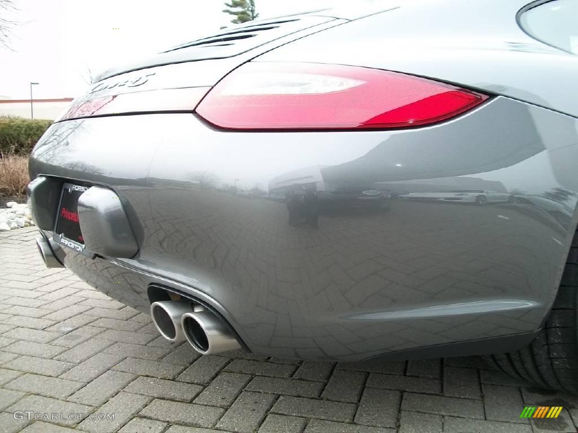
> farther from camera: the tail light lens near (330, 99) than the paving stone near (183, 412)? Yes or no?
No
> Is the surface at (239, 282) more distant from the camera than 2 m? Yes or no?
No
> Depth reading at the surface at (160, 273)?
1.59 m
> Guess how far the surface at (204, 321) is from the lens.
1.54 m
> what is distance of the surface at (376, 42) to the camera
1.51 m
